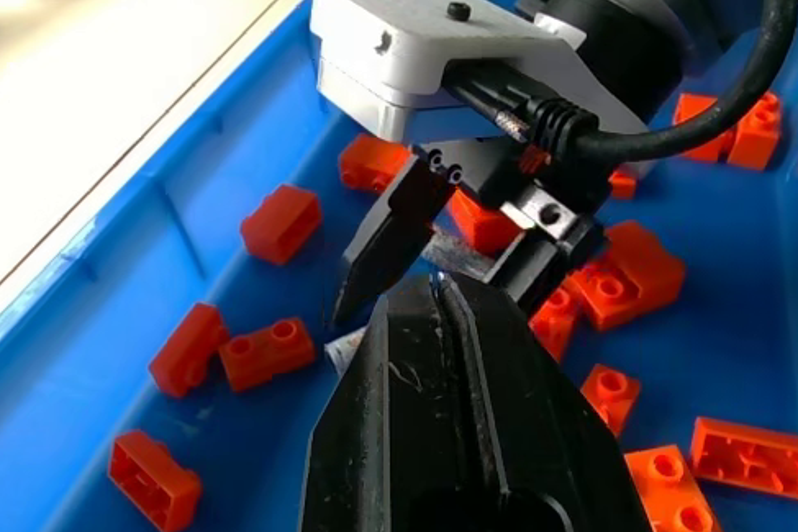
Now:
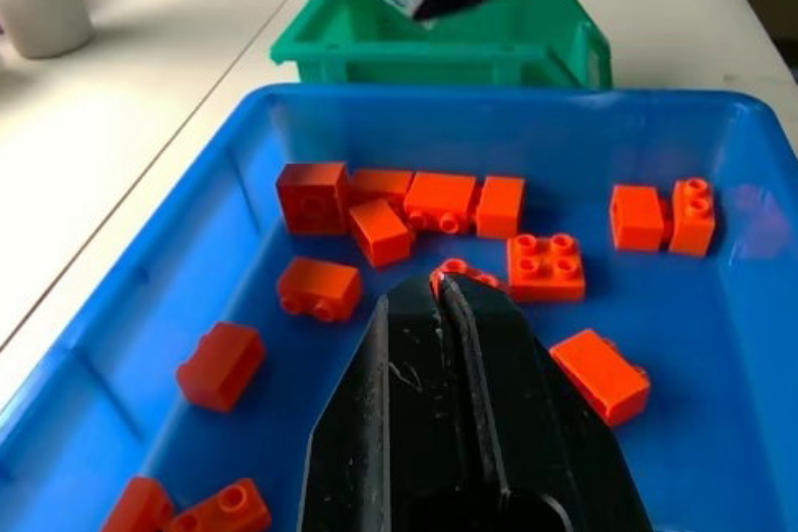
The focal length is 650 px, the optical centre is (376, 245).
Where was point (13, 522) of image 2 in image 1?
[93, 318]
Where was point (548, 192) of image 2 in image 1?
hidden
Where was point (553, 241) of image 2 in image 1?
hidden
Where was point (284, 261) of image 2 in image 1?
[348, 136]
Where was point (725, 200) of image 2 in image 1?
[793, 116]
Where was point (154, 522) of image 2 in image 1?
[212, 342]
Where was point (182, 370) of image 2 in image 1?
[245, 223]
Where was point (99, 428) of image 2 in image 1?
[169, 256]
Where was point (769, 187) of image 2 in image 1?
out of view
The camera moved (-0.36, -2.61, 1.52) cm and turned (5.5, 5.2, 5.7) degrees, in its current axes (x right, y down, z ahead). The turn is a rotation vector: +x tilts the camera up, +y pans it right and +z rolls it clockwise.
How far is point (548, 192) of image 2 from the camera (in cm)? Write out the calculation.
In image 1: hidden, so can't triangulate
Depth: about 32.2 cm
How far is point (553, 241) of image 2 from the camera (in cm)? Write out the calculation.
In image 1: hidden, so can't triangulate
Depth: about 28.3 cm
